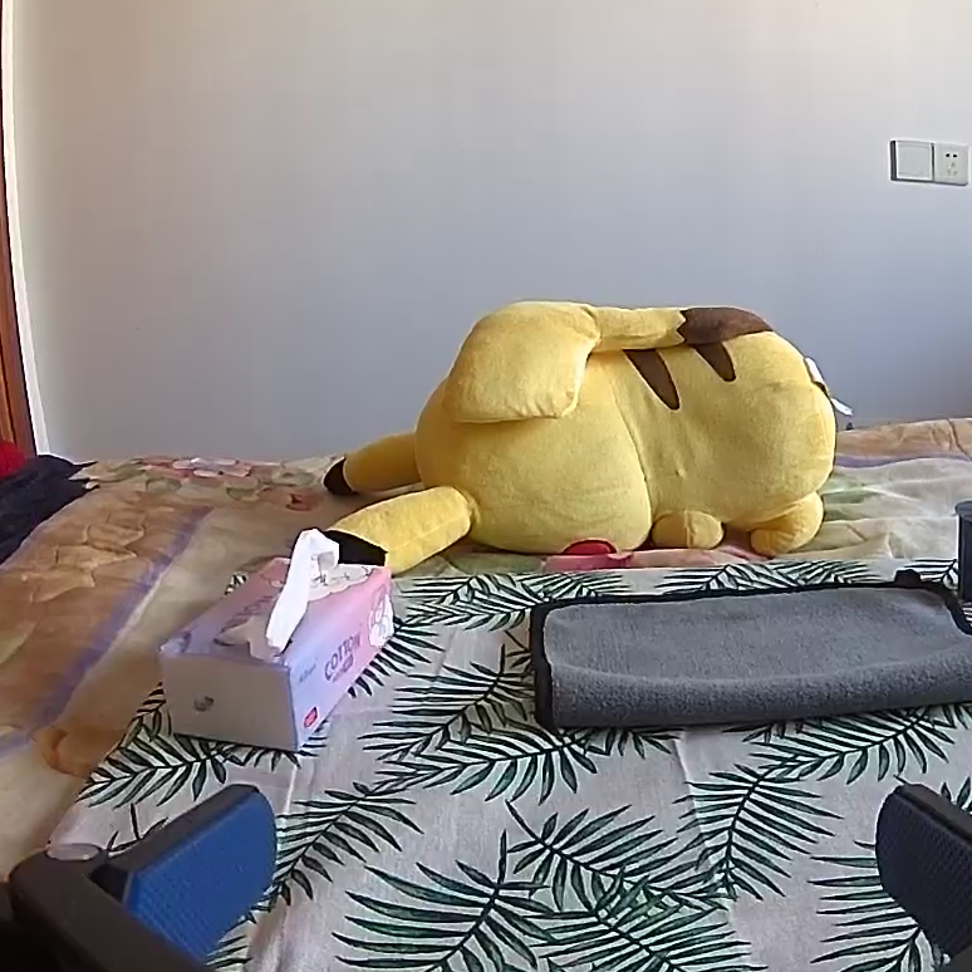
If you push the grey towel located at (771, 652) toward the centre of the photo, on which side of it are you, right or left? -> right
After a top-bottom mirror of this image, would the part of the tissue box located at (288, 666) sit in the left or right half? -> left
